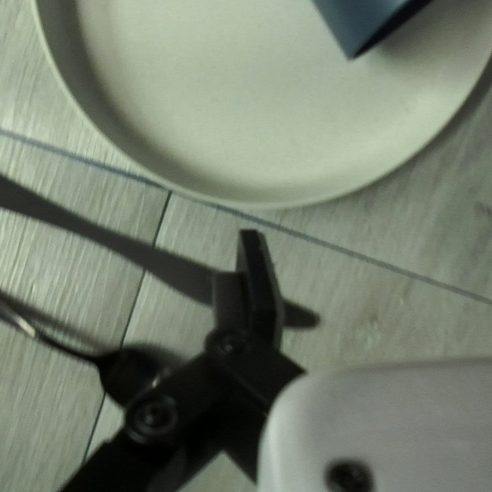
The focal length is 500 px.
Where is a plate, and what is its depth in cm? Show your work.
Pixel: (263, 123)
Edge pixels: (76, 104), (461, 104)
Size in the image = 461 - 76 = 385 px
Actual size: about 20.5 cm
Distance = focal length * actual size / size in the image = 500 * 20.5 / 385 = 26.6 cm
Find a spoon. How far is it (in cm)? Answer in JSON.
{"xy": [130, 370], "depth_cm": 30.5}
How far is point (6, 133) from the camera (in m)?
0.300
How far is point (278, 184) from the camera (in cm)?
28.8
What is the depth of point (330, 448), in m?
0.071
